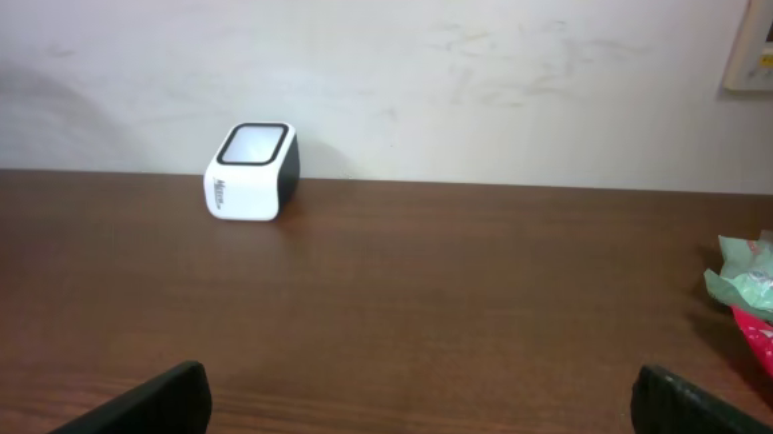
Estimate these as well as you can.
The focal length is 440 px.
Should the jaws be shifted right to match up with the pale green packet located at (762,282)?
yes
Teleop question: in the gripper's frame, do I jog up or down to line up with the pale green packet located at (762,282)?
Go down.
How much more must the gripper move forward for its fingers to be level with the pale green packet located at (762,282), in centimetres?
About 23.1 cm along the axis.
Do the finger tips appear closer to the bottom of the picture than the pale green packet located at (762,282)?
Yes.
